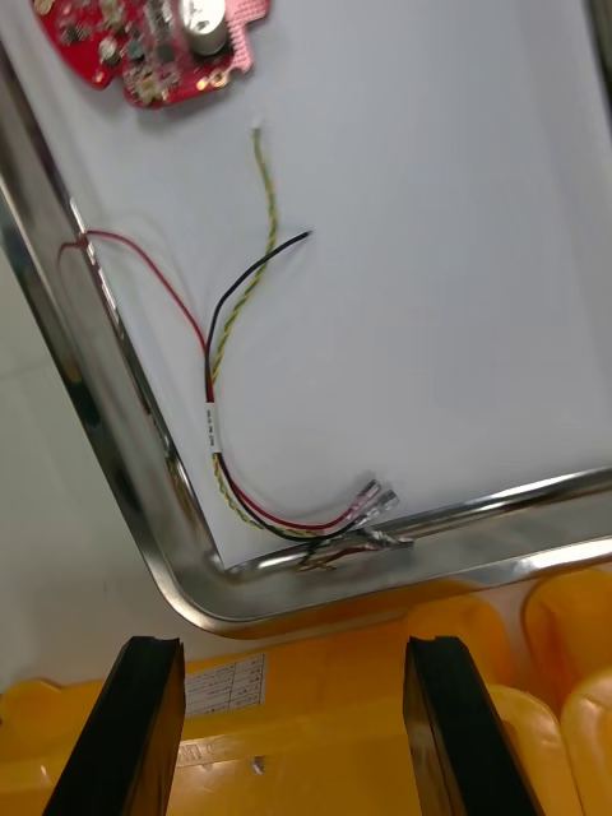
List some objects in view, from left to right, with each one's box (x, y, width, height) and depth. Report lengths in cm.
- metal tray: [0, 47, 612, 591], 21.1 cm
- yellow plastic bin: [0, 597, 580, 219], 19.5 cm
- red circuit board: [32, 0, 240, 107], 19.0 cm
- wire harness: [57, 127, 355, 442], 23.6 cm
- yellow plastic bin: [523, 569, 89, 142], 22.2 cm

